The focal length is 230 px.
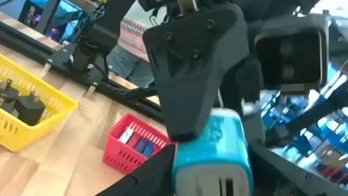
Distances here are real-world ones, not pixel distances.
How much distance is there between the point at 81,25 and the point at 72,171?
0.361 meters

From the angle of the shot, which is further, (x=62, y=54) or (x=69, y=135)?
(x=62, y=54)

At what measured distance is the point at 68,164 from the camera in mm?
350

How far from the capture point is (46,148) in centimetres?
35.5

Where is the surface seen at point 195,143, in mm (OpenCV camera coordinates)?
(8, 17, 86)

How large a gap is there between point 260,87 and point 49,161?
0.310 m

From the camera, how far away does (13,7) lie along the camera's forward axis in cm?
250.7

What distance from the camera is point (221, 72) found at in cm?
11.8

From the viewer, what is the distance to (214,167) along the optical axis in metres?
0.077

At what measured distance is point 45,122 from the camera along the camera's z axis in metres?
0.317

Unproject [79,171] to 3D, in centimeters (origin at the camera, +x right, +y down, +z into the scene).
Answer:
(-14.1, 11.1, 35.0)

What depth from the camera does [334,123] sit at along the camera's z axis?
3.418 metres

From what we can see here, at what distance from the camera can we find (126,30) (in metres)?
1.216

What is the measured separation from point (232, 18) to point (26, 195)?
30.0cm

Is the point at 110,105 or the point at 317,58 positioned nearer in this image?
the point at 317,58

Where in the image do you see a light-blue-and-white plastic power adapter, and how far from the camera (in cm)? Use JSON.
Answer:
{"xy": [210, 161], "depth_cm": 7.7}

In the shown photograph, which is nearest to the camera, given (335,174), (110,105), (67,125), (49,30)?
(67,125)

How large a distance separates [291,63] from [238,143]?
0.349 ft
